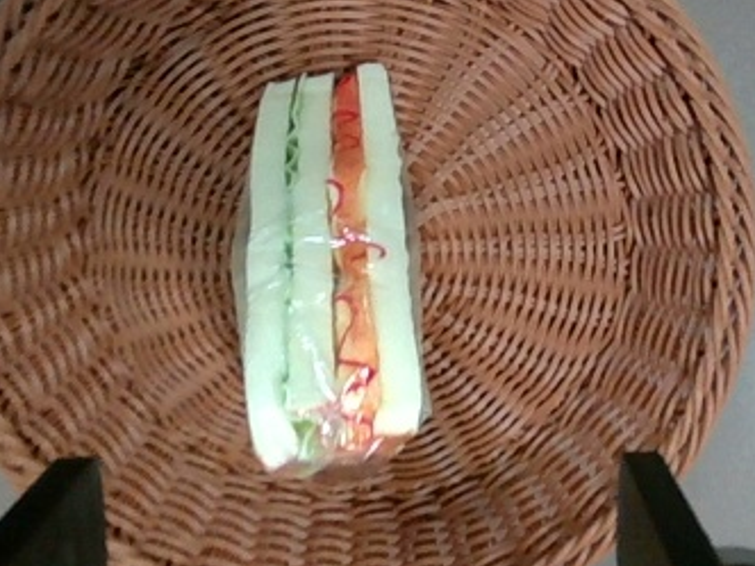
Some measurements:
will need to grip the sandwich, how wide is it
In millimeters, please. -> 56
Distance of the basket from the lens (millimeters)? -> 341
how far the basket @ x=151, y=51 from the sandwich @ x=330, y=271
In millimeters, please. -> 130
